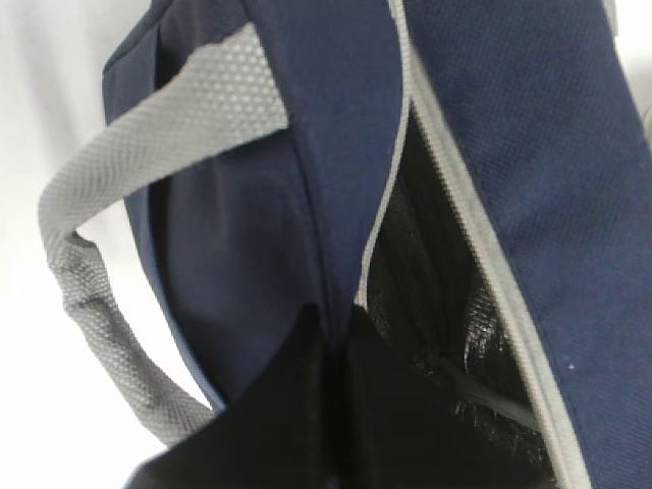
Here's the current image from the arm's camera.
**What distance is the surface at (24, 312) from the camera at, in centimeters? Tell me briefly.**
26.0 cm.

**What's the depth to the surface at (290, 471), in centimeters? Tell me briefly.**
I'd estimate 5.6 cm.

**depth of the surface at (387, 396)
In centimeters, please. Tell me briefly.**
About 7.8 cm from the camera.

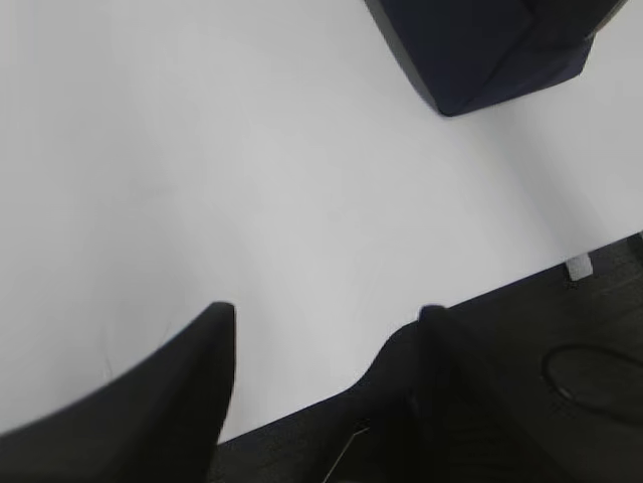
**What distance is the surface at (261, 48) from the camera at, in centimeters? Tell me briefly.**
39.8 cm.

**What's the depth to the surface at (217, 366), in centimeters? Tell me briefly.**
I'd estimate 10.1 cm.

**depth of the surface at (152, 450)
In centimeters, please. Tell me briefly.**
About 6.4 cm from the camera.

